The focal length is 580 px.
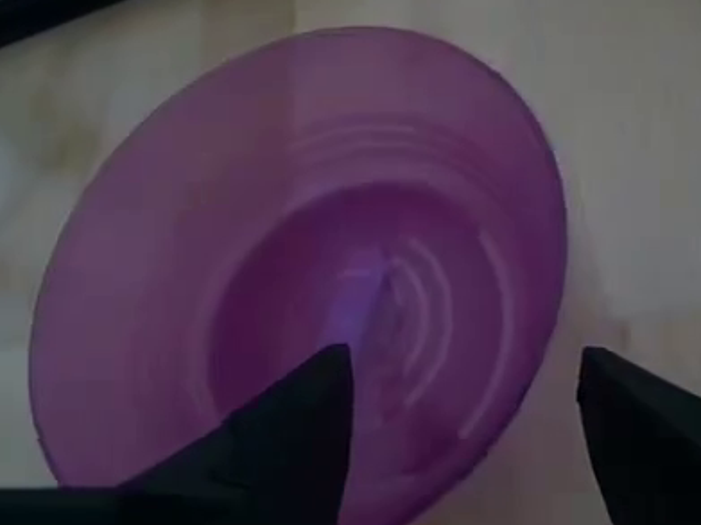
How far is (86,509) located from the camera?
0.124 feet

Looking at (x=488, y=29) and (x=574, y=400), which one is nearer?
(x=574, y=400)

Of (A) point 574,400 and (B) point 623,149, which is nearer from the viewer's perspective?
(A) point 574,400

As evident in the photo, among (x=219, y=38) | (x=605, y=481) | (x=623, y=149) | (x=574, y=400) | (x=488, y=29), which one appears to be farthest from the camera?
(x=219, y=38)

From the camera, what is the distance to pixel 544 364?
0.442ft

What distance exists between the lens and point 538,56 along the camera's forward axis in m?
0.18

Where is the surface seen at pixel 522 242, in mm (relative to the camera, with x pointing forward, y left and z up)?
(148, -45, 5)

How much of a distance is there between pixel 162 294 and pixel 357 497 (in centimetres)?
8.8

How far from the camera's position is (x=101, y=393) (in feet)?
0.58

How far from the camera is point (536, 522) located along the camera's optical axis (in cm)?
12.1

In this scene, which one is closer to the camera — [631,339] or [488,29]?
[631,339]

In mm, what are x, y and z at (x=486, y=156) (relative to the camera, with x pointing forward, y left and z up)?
(161, -38, 30)

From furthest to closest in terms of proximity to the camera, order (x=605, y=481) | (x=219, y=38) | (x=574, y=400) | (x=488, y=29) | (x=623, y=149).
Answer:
(x=219, y=38), (x=488, y=29), (x=623, y=149), (x=574, y=400), (x=605, y=481)

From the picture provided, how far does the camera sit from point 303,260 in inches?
6.71

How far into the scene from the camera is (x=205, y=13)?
0.26 m

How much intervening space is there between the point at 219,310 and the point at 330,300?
0.113ft

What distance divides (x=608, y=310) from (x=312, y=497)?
8.7cm

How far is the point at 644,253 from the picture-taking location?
136 millimetres

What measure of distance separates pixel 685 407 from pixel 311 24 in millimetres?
200

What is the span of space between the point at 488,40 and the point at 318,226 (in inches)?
3.29

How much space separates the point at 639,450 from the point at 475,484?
59 millimetres

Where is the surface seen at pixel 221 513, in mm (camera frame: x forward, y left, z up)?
(55, 12, -23)

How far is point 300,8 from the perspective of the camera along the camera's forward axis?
23.7 cm
